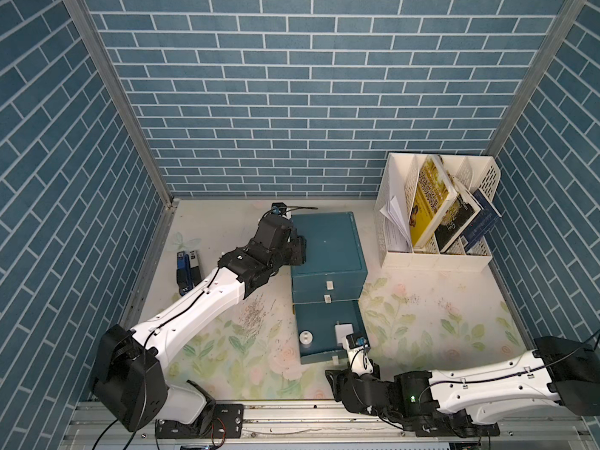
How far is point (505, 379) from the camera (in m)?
0.479
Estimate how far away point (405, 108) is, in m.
0.983
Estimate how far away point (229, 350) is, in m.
0.866
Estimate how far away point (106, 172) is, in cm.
89.2
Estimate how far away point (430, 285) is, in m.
1.002
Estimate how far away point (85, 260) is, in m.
0.801
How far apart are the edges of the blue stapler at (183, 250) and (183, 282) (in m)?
0.118
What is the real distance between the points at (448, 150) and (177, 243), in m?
1.013
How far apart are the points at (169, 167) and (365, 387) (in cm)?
99.8
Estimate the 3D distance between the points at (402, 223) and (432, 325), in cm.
31.2
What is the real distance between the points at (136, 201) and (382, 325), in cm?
88.8
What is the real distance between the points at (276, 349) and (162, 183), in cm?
75.9
